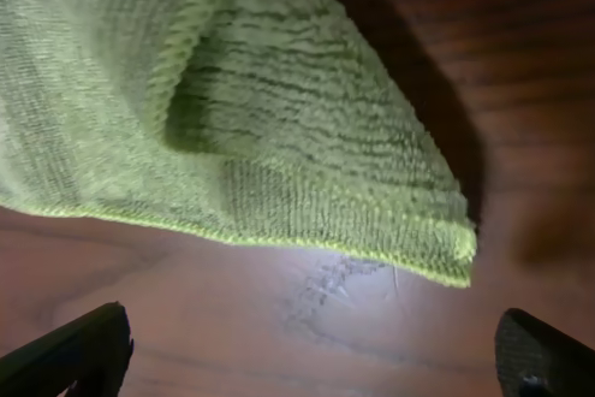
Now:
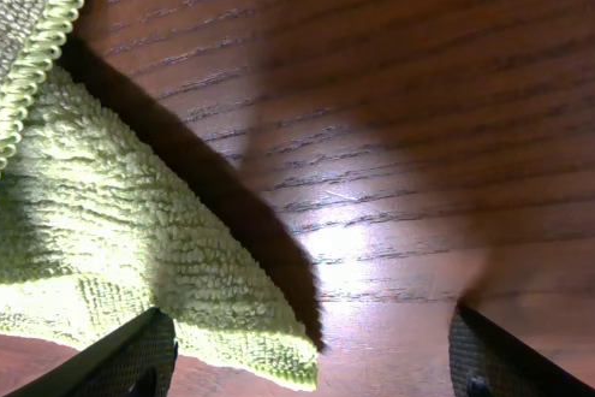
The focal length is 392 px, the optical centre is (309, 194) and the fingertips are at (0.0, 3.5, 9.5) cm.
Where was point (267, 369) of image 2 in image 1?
[417, 264]
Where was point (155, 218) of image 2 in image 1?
[344, 89]
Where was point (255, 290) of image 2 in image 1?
[437, 177]
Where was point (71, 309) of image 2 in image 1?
[206, 193]
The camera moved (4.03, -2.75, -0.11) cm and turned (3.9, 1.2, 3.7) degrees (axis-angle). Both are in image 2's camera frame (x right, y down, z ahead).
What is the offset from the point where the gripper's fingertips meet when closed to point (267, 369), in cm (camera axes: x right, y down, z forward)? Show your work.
In image 1: (417, 264)
Lens distortion: small
Corrected for the turn = (417, 264) rotated by (-3.9, -1.2, -3.7) degrees = (415, 284)
Disparity in x = 415 - 267 = 148 px
Pixels from centre = 415 - 309 = 106 px
Depth = (focal length · move right - pixels from centre · move ahead) / disparity = (392 · 4.03 - 106 · (-0.11)) / 148 = (1579.76 - (-11.66)) / 148 = 1591.42 / 148 = 10.8 cm
Right of the camera = (x - centre x) · depth / focal length = (267 - 309) · 10.8 / 392 = -1.2 cm
Down from the camera = (y - centre y) · depth / focal length = (369 - 194) · 10.8 / 392 = 4.8 cm
From the fingertips = (right, down, depth) - fingertips = (-1.2, 4.8, 10.8) - (0.0, 3.5, 9.5) = (-1.2, 1.3, 1.3) cm
Between the fingers? maybe
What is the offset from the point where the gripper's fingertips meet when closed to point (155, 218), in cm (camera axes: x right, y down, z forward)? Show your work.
In image 1: (344, 89)
Lens distortion: small
Corrected for the turn = (344, 89) rotated by (-3.9, -1.2, -3.7) degrees = (329, 116)
Disparity in x = 329 - 155 = 174 px
Pixels from centre = 329 - 309 = 20 px
Depth = (focal length · move right - pixels from centre · move ahead) / disparity = (392 · 4.03 - 20 · (-0.11)) / 174 = (1579.76 - (-2.2)) / 174 = 1581.96 / 174 = 9.1 cm
Right of the camera = (x - centre x) · depth / focal length = (155 - 309) · 9.1 / 392 = -3.6 cm
Down from the camera = (y - centre y) · depth / focal length = (218 - 194) · 9.1 / 392 = 0.6 cm
From the fingertips = (right, down, depth) - fingertips = (-3.6, 0.6, 9.1) - (0.0, 3.5, 9.5) = (-3.6, -2.9, -0.4) cm
Between the fingers? no
